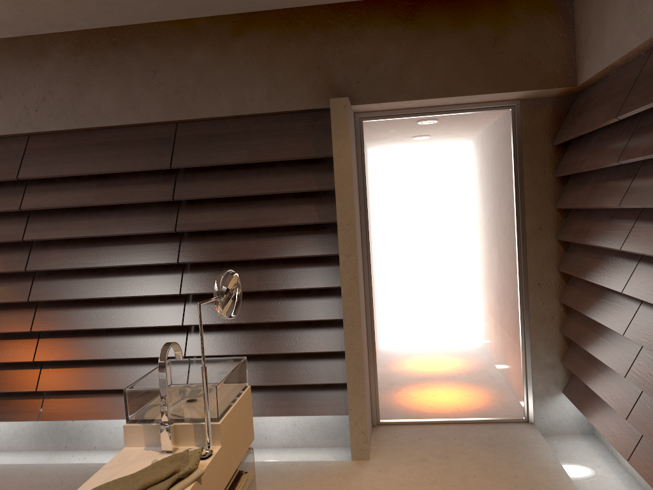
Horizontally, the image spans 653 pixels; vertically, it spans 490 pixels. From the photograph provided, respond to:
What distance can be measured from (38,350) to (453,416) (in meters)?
2.66

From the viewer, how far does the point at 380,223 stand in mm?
3588

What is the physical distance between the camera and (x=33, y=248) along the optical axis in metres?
3.56

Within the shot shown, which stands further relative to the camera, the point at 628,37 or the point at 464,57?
the point at 464,57

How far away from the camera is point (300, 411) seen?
11.0 ft

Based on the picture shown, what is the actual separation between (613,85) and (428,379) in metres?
1.99

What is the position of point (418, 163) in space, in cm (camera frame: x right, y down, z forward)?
(58, -51, 354)

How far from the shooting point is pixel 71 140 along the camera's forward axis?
11.6ft

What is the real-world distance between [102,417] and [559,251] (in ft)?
9.82

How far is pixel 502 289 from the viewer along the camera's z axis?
3526mm

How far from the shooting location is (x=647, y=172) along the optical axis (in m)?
2.33

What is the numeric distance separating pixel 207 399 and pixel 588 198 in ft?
7.02

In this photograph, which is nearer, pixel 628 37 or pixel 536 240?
pixel 628 37

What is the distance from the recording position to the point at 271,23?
10.9 ft

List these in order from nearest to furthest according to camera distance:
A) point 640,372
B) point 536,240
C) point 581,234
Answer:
1. point 640,372
2. point 581,234
3. point 536,240

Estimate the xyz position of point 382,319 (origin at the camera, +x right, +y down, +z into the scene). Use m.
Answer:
(0.36, 0.48, 3.62)

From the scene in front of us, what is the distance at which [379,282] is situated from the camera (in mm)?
3613

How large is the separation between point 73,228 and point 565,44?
3.07 m

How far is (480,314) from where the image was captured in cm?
355

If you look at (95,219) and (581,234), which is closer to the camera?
(581,234)

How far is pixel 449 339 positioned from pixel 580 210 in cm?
110

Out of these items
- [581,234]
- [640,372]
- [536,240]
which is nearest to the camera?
[640,372]

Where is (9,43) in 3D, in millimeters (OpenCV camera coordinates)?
(-1961, -1246, 3502)
